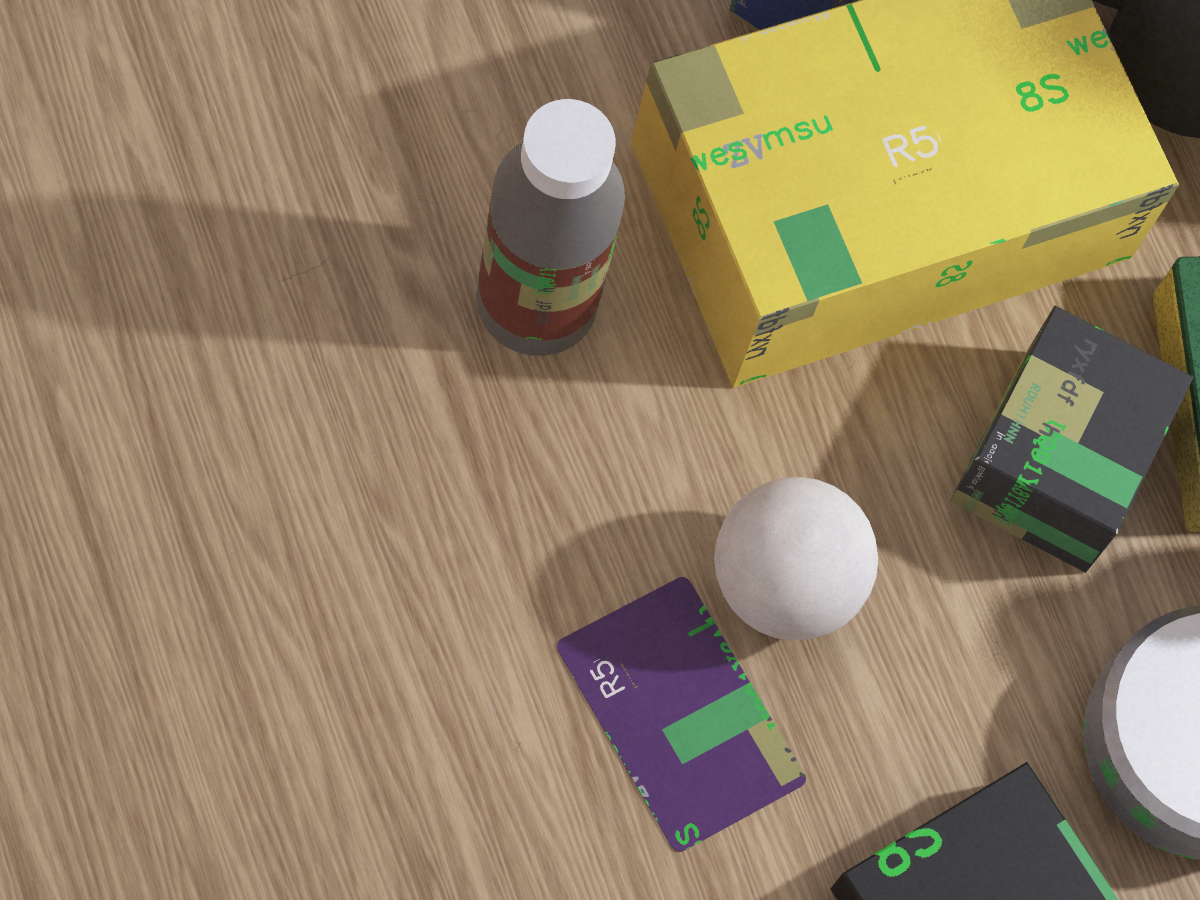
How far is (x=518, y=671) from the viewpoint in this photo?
1086 millimetres

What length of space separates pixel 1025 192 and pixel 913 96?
53 millimetres

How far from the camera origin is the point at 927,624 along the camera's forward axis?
1107 mm

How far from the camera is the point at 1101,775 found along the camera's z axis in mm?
1079

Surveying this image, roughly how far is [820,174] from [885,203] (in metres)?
0.025

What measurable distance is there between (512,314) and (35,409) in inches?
6.79

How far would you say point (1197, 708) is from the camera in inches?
42.10

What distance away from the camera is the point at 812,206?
108.6 centimetres

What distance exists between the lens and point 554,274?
1.058 meters

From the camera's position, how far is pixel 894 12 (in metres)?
1.115

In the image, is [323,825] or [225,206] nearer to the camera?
[323,825]

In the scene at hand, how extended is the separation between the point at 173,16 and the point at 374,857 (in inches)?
12.91

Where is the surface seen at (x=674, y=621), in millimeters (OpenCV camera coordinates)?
(26, 61, 1098)

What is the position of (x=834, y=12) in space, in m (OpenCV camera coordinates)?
(0.084, -0.157, 1.113)

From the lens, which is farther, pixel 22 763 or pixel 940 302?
pixel 940 302

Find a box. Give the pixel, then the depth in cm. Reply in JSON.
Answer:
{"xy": [1072, 439], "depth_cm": 108.8}

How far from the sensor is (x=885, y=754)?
1.089m

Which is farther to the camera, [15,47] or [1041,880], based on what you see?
[15,47]
